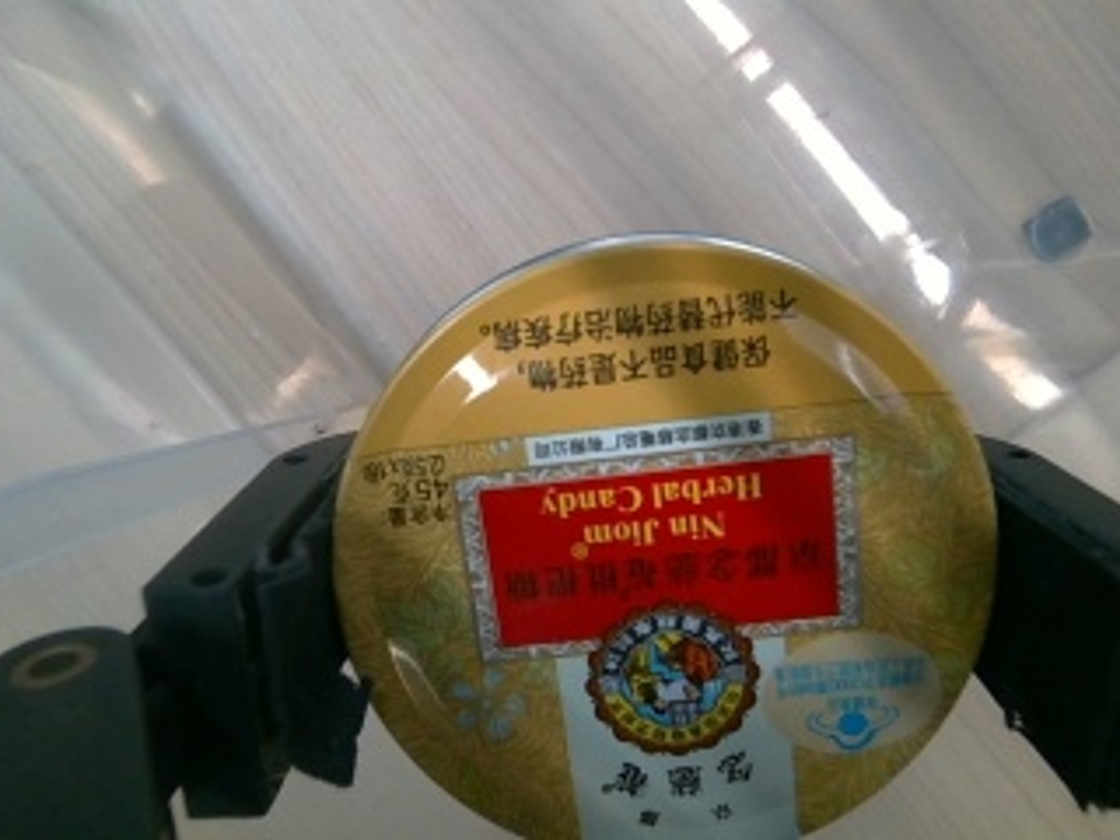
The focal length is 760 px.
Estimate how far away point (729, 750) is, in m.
0.076
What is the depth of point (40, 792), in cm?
4.8
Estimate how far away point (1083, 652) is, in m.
0.068
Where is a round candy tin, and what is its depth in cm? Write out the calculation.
Position in the image: (666, 533)
Edge pixels: (337, 537), (992, 537)
Apparent span = 992 - 337 = 655 px
Actual span: about 6.4 cm
Distance = focal length * actual span / apparent span = 760 * 6.4 / 655 = 7.4 cm
